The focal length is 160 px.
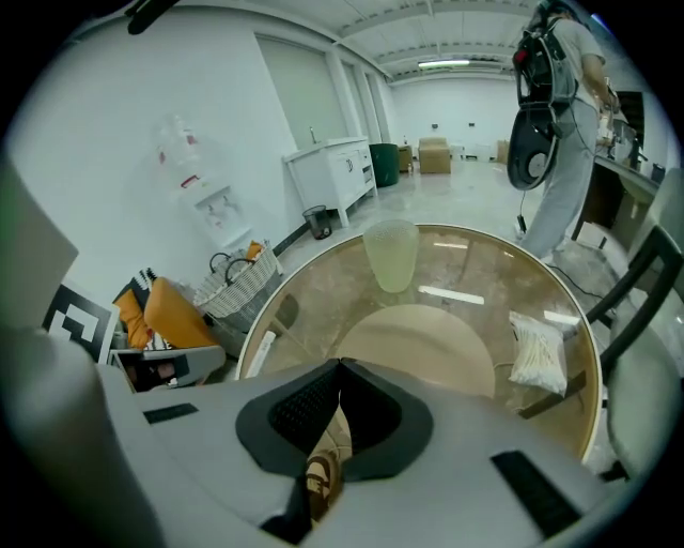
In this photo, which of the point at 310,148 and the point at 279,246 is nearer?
the point at 310,148

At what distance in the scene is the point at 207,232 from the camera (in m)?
0.750

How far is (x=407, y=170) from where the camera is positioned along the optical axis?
9.064 feet

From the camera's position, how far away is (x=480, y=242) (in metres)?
0.316

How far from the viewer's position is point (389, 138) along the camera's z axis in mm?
3290

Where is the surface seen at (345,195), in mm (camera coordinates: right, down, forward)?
(39, -825, 1480)

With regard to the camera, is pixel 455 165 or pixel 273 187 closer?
pixel 273 187

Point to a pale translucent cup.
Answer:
[390,254]

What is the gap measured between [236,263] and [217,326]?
57.6 centimetres

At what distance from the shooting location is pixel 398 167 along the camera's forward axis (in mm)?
2186

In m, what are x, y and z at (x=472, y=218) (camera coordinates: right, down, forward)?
(1.154, -0.536, 1.149)

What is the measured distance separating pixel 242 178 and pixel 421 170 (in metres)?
3.056

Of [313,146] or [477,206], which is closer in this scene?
[313,146]

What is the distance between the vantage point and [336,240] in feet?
4.742

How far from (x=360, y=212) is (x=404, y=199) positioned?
581 mm

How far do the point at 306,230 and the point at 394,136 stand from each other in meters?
4.225

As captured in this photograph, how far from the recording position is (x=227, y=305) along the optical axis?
0.586 metres

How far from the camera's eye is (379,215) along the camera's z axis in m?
1.594
